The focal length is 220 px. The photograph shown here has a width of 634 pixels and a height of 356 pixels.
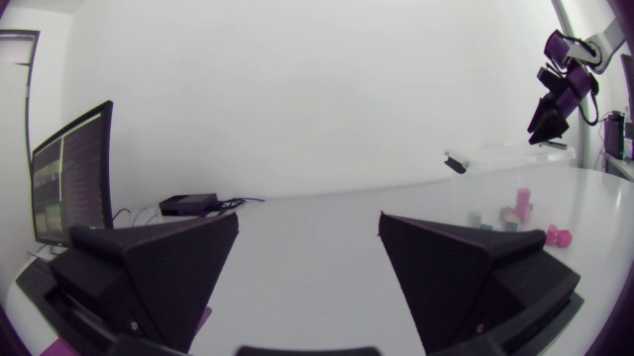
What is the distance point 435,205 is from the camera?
1.802ft

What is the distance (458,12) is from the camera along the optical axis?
1.953ft

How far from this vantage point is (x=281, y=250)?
46.5cm

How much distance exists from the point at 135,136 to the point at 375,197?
115.4cm

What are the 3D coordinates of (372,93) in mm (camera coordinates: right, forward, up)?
(223, 721, 232)

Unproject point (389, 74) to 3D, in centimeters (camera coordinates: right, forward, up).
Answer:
(28.3, 69.9, 29.9)

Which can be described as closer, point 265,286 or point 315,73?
point 265,286

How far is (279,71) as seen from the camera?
29.62 inches

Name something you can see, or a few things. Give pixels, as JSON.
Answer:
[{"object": "container", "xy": [505, 157]}]

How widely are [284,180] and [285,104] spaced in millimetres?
277

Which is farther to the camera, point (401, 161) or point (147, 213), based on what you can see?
point (147, 213)

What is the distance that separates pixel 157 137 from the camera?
2.889 ft

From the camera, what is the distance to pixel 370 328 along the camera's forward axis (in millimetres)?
221

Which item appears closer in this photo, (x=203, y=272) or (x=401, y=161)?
(x=203, y=272)

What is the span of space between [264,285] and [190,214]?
1.753ft

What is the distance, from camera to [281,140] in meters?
0.80

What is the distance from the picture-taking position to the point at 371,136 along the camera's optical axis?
74.9 cm

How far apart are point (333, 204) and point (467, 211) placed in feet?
1.39
